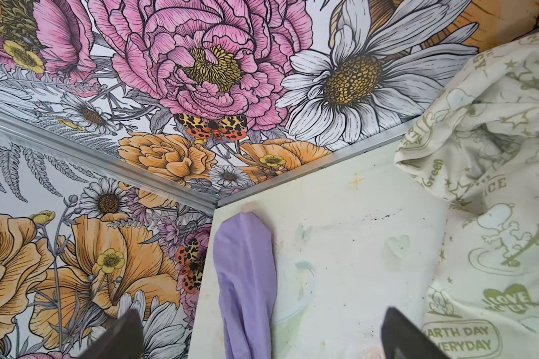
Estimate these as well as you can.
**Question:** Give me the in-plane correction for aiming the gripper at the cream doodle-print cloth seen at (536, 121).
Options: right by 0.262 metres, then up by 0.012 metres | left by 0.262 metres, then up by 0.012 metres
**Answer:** right by 0.262 metres, then up by 0.012 metres

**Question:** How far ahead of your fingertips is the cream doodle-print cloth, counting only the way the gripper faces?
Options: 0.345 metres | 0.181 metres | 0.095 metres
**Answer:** 0.181 metres

